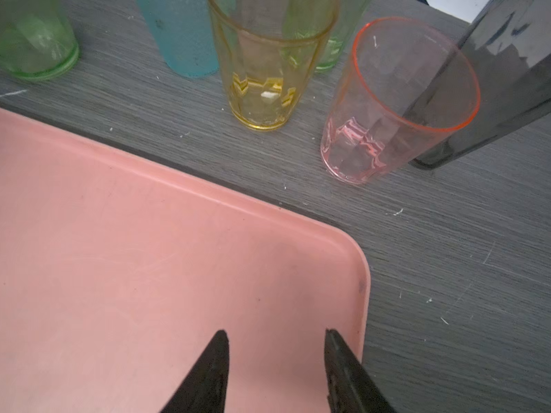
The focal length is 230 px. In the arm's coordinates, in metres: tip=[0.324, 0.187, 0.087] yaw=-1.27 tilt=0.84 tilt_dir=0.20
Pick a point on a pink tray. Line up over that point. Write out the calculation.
Pink tray: pixel (118, 257)
Going straight down, the gripper lands at: (265, 325)
Gap right in the image ≈ -0.104 m
Gap up in the image ≈ 0.043 m
Image right, in the arm's axes = (cos(yaw), sin(yaw)) = (cos(-1.27), sin(-1.27)) = (0.296, -0.955)
Image up, in the arm's axes = (-sin(yaw), cos(yaw)) = (0.955, 0.296)
Move = gap right * image right + gap up * image up = -0.104 * (0.296, -0.955) + 0.043 * (0.955, 0.296) = (0.010, 0.112) m
Target = tip + move = (0.324, 0.187) + (0.010, 0.112) = (0.334, 0.299) m
Length of the move = sqrt(0.010^2 + 0.112^2) = 0.112 m
Already lined up (within 0.02 m)? 0.112 >= 0.02, so no
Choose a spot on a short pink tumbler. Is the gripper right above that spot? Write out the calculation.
Short pink tumbler: pixel (431, 83)
Going straight down, the gripper lands at: (265, 325)
Gap right in the image ≈ 0.116 m
Gap up in the image ≈ 0.156 m
Image right, in the arm's axes = (cos(yaw), sin(yaw)) = (cos(-1.27), sin(-1.27)) = (0.296, -0.955)
Image up, in the arm's axes = (-sin(yaw), cos(yaw)) = (0.955, 0.296)
Move = gap right * image right + gap up * image up = 0.116 * (0.296, -0.955) + 0.156 * (0.955, 0.296) = (0.183, -0.065) m
Target = tip + move = (0.324, 0.187) + (0.183, -0.065) = (0.507, 0.122) m
Length of the move = sqrt(0.183^2 + (-0.065)^2) = 0.194 m
Lined up (within 0.02 m)? 0.194 >= 0.02, so no
